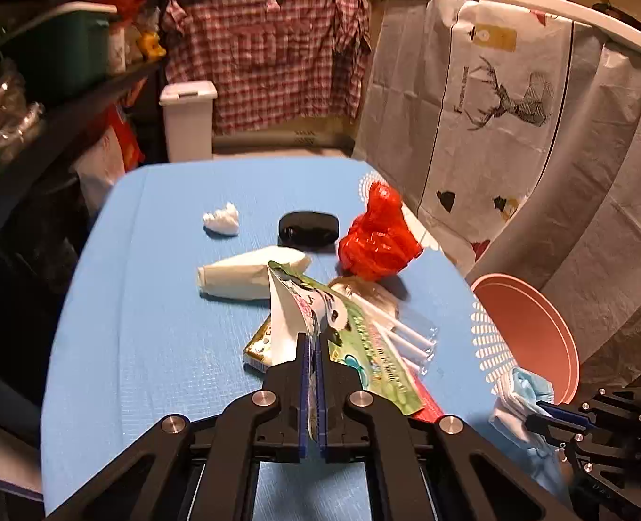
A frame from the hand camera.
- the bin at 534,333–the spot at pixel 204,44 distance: 1295 millimetres.
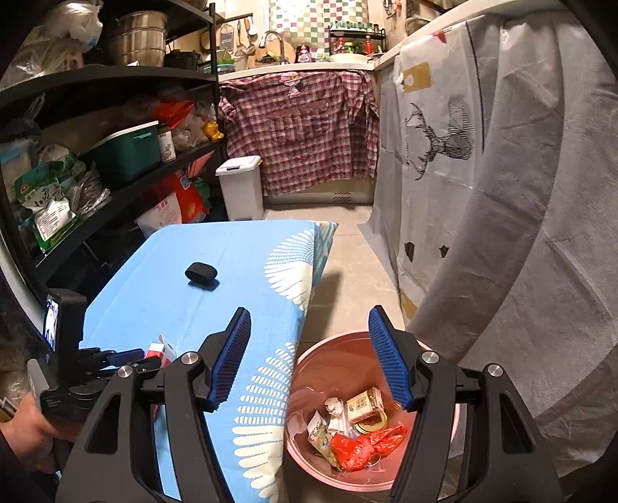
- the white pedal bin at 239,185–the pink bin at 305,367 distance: 947 millimetres.
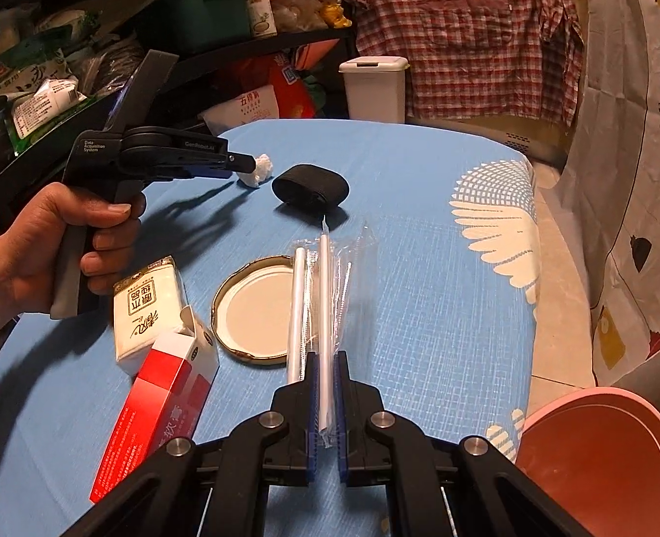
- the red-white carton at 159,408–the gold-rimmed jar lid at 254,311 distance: 88 millimetres.
